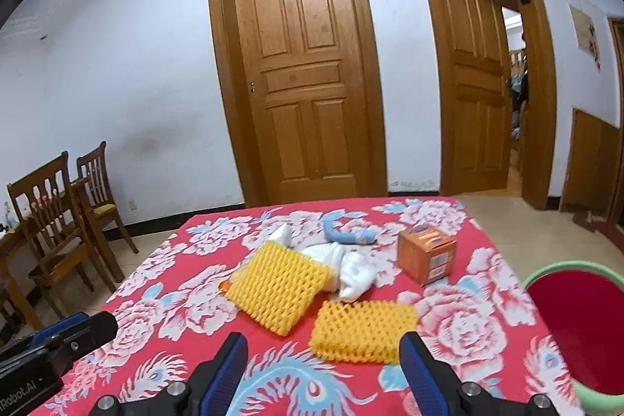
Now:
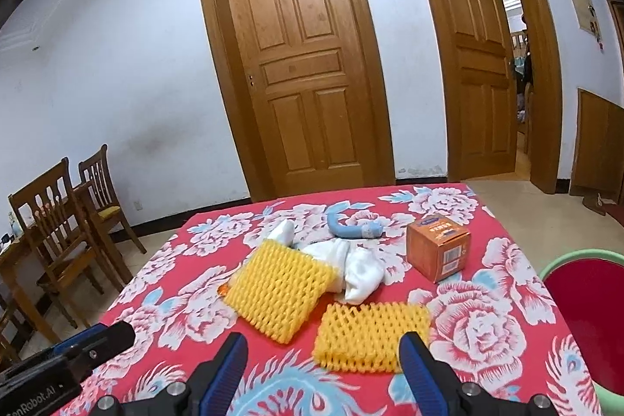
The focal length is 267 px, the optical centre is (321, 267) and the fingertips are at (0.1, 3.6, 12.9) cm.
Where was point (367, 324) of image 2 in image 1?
[360, 319]
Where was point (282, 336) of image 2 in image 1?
[281, 329]
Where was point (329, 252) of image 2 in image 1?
[326, 255]
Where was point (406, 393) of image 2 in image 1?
[395, 382]
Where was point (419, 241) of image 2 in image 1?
[409, 248]
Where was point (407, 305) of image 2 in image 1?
[397, 304]
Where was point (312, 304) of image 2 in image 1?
[309, 300]
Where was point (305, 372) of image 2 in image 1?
[302, 361]
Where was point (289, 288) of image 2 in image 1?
[288, 284]
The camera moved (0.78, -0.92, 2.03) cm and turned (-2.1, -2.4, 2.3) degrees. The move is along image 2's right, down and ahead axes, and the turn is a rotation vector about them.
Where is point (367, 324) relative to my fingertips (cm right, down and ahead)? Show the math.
Same point in image 1: (360, 319)
Lens distortion: small
Corrected for the turn = (360, 319) rotated by (2.1, 2.4, -2.3) degrees = (373, 307)
Parallax in y = 307 - 324 = -17 px
Pixels from centre = 307 - 267 = 40 px
Depth = (focal length · move down - pixels from centre · move ahead) / parallax = (267 · (-0.92) - 40 · 2.03) / (-17) = (-245.64 - 81.2) / (-17) = -326.84 / (-17) = 19.2 cm
Right of the camera = (x - centre x) · depth / focal length = (367 - 321) · 19.2 / 267 = 3.3 cm
Down from the camera = (y - centre y) · depth / focal length = (324 - 267) · 19.2 / 267 = 4.1 cm
From the fingertips = (right, down, depth) - fingertips = (3.3, 4.1, 19.2) - (0.1, 3.6, 12.9) = (3.2, 0.5, 6.3) cm
Between the fingers? no
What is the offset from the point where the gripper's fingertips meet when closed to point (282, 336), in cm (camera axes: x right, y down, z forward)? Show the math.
Same point in image 1: (281, 329)
Lens distortion: too large to triangulate
Depth by eye ≈ 20.3 cm
Right of the camera ≈ -3.1 cm
Down from the camera ≈ 5.5 cm
From the fingertips = (right, down, depth) - fingertips = (-3.1, 5.5, 20.3) - (0.1, 3.6, 12.9) = (-3.2, 1.9, 7.4) cm
Between the fingers? no
